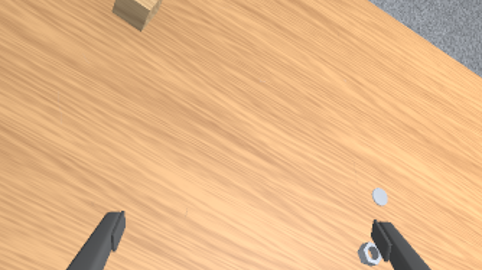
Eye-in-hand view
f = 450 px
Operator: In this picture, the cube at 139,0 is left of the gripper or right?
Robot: left
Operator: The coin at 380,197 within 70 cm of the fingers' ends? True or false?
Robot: true
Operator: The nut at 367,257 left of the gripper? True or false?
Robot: false
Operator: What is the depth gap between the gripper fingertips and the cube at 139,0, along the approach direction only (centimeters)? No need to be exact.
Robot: 29 cm
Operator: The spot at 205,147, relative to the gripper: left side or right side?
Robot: left
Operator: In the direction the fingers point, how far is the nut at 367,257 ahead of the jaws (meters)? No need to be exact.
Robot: 0.23 m
